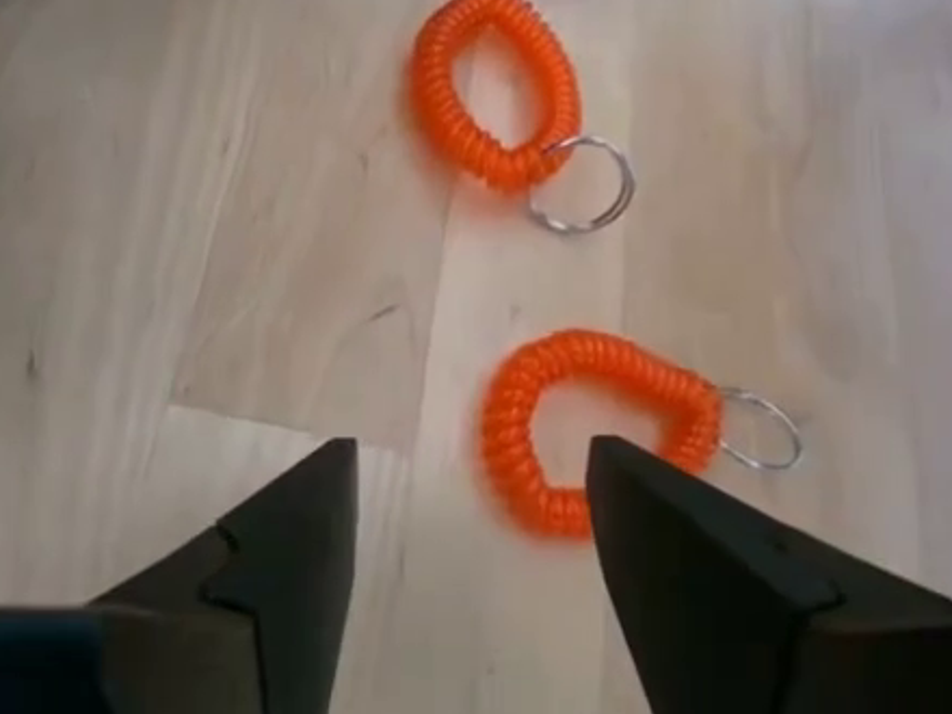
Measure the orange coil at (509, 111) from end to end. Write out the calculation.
Actual size ≈ 4.8 cm
Edge pixels: (438, 12), (552, 172)
Size in pixels = √((552 - 438)² + (172 - 12)²) = 196 px
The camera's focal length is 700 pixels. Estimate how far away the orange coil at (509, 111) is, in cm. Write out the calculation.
Distance from the camera = focal length × actual size / size in pixels = 700 × 4.8 / 196 = 17.1 cm
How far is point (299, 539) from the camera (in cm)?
7.1
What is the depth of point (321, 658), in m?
0.08
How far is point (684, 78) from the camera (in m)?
0.20
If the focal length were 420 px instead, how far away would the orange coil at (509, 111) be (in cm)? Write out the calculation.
Distance from the camera = focal length × actual size / size in pixels = 420 × 4.8 / 196 = 10.3 cm
